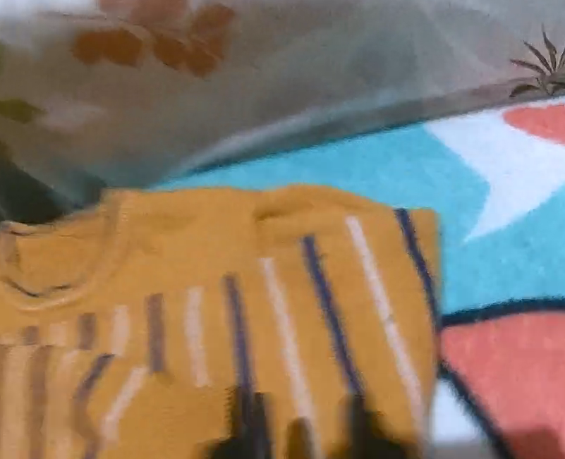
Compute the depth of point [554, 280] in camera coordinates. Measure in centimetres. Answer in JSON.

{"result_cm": 15.9}

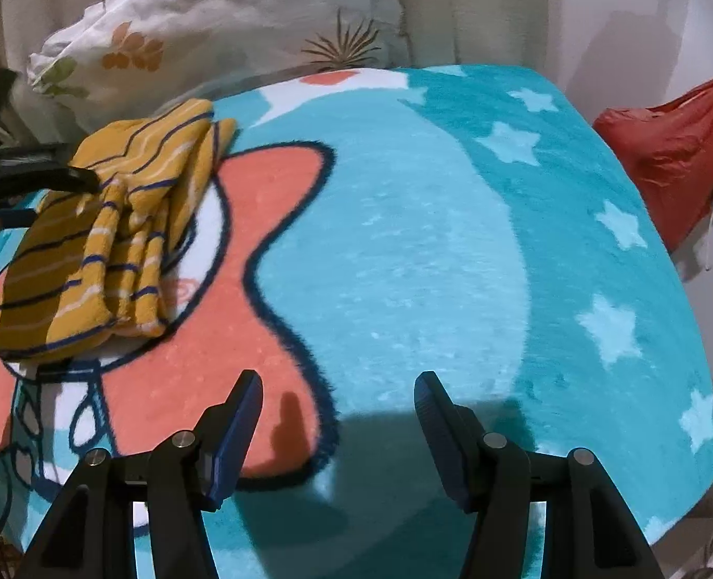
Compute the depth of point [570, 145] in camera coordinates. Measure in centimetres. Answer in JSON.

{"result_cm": 22.3}

